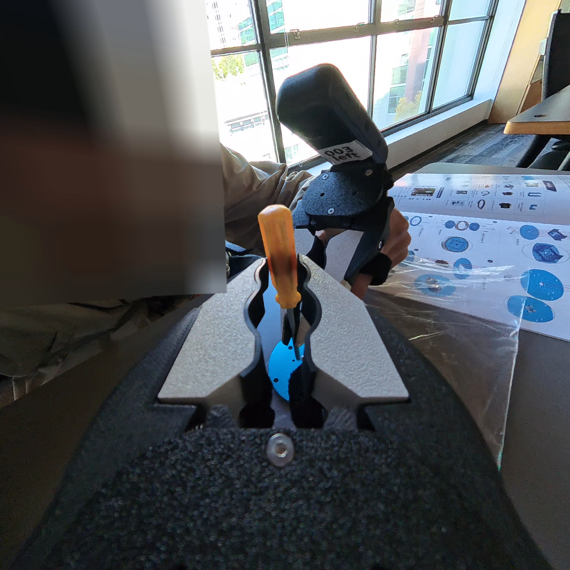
How far away from the viewer does the surface at (x=477, y=386) sit?
1: 187 mm 2: 106 mm
1: 187 mm
Pick the farther one: the surface at (x=497, y=15) or the surface at (x=251, y=177).
1: the surface at (x=497, y=15) 2: the surface at (x=251, y=177)
1: the surface at (x=497, y=15)
How far from the camera would you say the surface at (x=325, y=372) is?
1: 19 mm 2: 70 mm 3: 36 mm
2: 70 mm
Using depth, how far is the surface at (x=251, y=177) from the surface at (x=232, y=123)?
1: 1812 mm 2: 18683 mm 3: 8584 mm 4: 3944 mm
1: 1812 mm
From the surface at (x=325, y=372), how far is the surface at (x=477, y=386)?
1: 290 mm 2: 189 mm
2: 189 mm
How far does the surface at (x=555, y=270) lie from the point of view of this shot?
1: 133 mm 2: 262 mm
2: 262 mm
